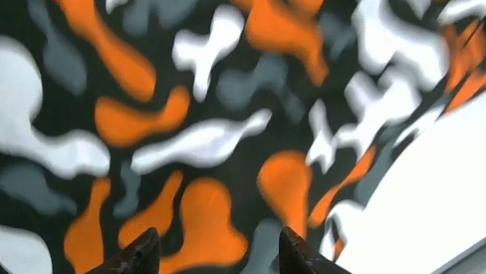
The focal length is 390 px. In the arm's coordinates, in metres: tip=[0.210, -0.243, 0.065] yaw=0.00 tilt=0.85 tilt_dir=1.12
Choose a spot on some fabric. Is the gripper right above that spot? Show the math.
Fabric: at (215, 98)
Where the gripper would land: (171, 213)
Offset right in the image ~ 0.023 m
Offset up in the image ~ 0.057 m
Image right, in the arm's axes = (cos(yaw), sin(yaw)) = (cos(0.00), sin(0.00)) = (1.000, 0.000)
Image up, in the arm's axes = (-sin(yaw), cos(yaw)) = (0.000, 1.000)
Move = offset right * image right + offset up * image up = 0.023 * (1.000, 0.000) + 0.057 * (0.000, 1.000) = (0.023, 0.057) m
Target = tip + move = (0.210, -0.243) + (0.023, 0.057) = (0.233, -0.186) m
Length of the move = sqrt(0.023**2 + 0.057**2) = 0.061 m
Lined up (within 0.02 m)? 0.061 >= 0.02, so no
